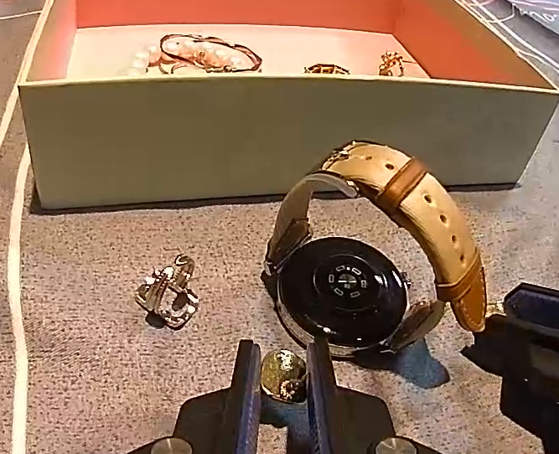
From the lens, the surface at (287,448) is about 122 mm away.
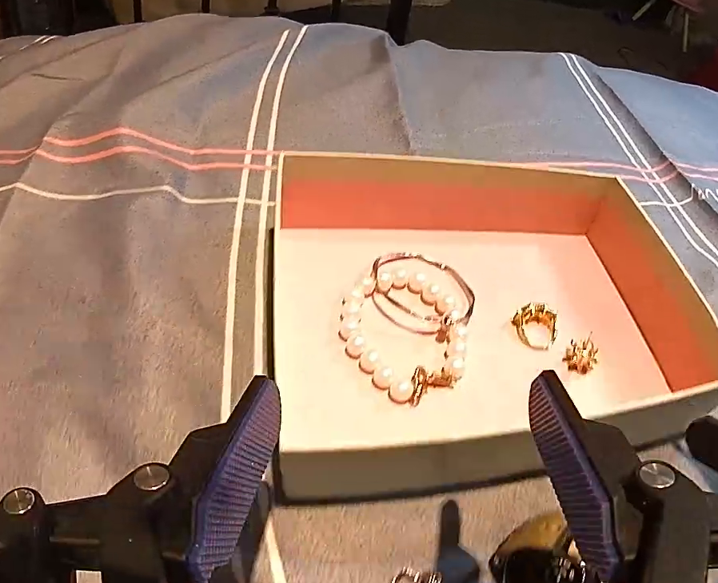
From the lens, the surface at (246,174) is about 282 mm away.
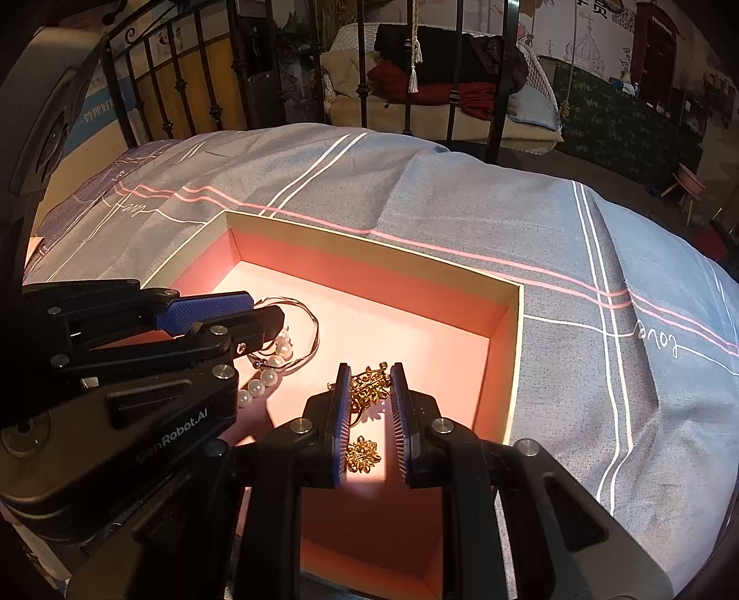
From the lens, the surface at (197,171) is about 312 mm away.
